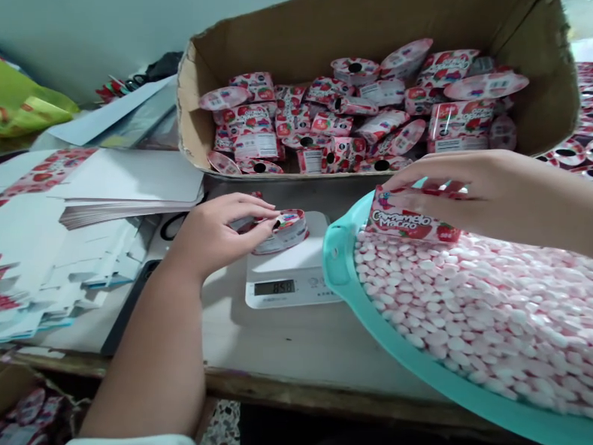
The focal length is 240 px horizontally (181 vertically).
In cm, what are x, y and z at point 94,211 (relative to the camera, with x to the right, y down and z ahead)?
(-31.8, -2.3, 37.0)

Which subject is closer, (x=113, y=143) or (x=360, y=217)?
(x=360, y=217)

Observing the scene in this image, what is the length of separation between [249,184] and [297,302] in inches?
13.18

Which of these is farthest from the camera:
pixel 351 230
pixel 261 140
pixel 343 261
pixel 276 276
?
pixel 261 140

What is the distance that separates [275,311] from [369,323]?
0.158m

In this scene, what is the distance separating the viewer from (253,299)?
11.96 inches

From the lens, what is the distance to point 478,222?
158mm

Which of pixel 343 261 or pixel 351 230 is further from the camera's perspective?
pixel 351 230

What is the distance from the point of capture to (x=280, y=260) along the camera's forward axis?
0.321 meters

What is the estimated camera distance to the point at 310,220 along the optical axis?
0.366 meters

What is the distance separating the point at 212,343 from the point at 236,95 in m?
0.489

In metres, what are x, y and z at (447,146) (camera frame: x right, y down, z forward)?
(0.236, -0.159, 0.371)

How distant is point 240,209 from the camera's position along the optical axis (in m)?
0.242

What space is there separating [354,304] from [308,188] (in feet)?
1.078

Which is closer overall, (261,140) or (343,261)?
(343,261)

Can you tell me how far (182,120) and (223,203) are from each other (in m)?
0.264

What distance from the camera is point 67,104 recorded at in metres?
0.852

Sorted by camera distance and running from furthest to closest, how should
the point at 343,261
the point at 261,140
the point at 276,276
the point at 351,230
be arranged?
the point at 261,140
the point at 276,276
the point at 351,230
the point at 343,261

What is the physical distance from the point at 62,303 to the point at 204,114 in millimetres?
453

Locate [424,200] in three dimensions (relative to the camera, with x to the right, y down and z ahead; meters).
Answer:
(0.099, -0.023, 0.183)

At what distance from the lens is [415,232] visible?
228mm

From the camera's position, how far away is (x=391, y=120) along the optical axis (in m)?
0.367

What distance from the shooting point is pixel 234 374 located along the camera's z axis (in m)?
0.261
